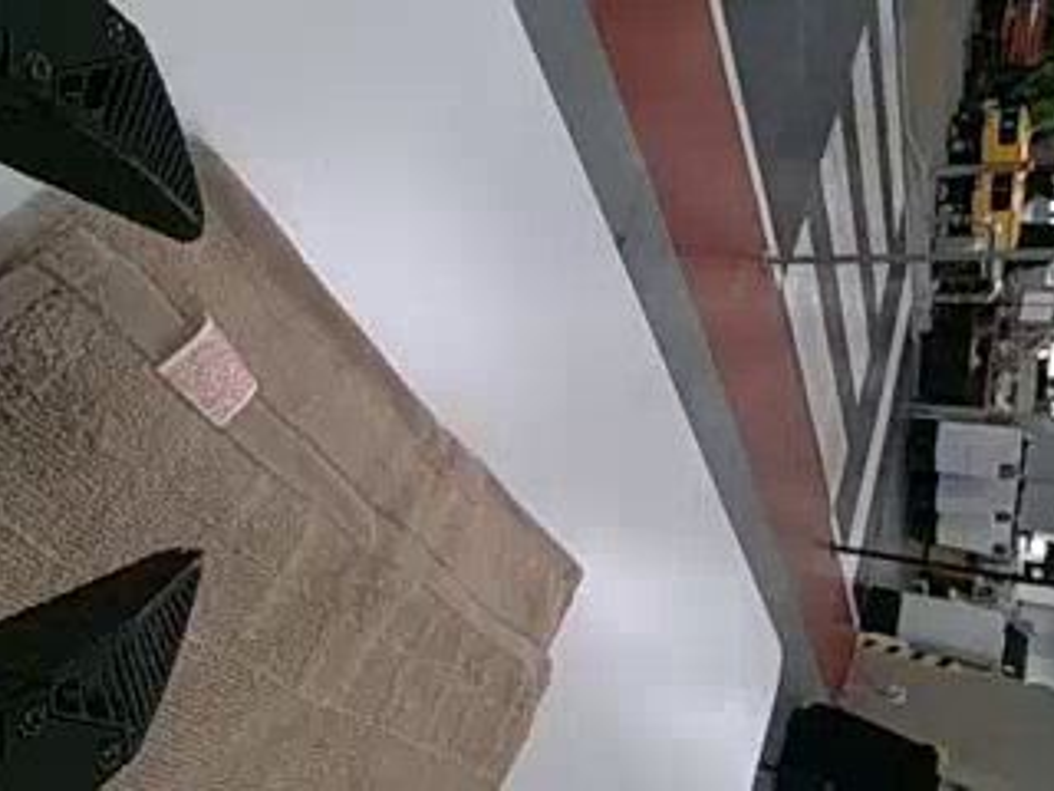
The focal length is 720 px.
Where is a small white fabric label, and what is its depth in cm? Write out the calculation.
Position in the image: (205, 370)
Opposite edges: (185, 345), (244, 404)
Size in the image = sqrt((244 - 185)^2 + (404 - 345)^2) = 83 px
Real size ≈ 2.6 cm
Depth = focal length * real size / size in the image = 720 * 2.6 / 83 = 22.6 cm
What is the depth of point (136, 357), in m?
0.20
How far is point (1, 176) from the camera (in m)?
0.18
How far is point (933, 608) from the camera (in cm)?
598.0
